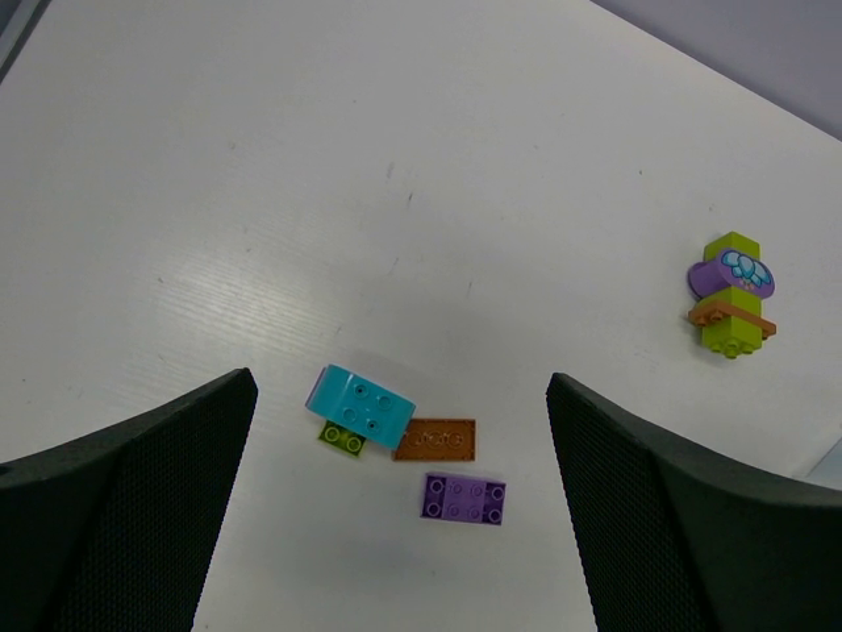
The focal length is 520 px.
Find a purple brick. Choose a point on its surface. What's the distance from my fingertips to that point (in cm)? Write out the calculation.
Where the fingertips would meet: pixel (398, 380), depth ≈ 14.9 cm
Purple brick: pixel (463, 498), depth ≈ 37.8 cm
Forward = object depth - fingertip depth = 37.8 - 14.9 = 22.9 cm
Right of the fingertips ≈ 3.9 cm
Down from the fingertips ≈ 11.4 cm
Straight-line distance = √(forward² + right² + down²) = √(22.9² + 3.9² + 11.4²) = 25.9 cm
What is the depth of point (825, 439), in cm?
48.6
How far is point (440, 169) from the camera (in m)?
0.427
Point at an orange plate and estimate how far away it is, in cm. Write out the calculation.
Position in the image: (434, 439)
Edge pixels: (434, 419), (434, 461)
Span in pixels = 461 - 419 = 42 px
True span ≈ 3.1 cm
Distance = focal length · true span / span in pixels = 520 · 3.1 / 42 = 38.4 cm
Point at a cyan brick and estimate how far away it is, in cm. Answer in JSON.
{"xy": [362, 402], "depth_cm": 31.3}
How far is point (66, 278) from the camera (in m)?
0.351
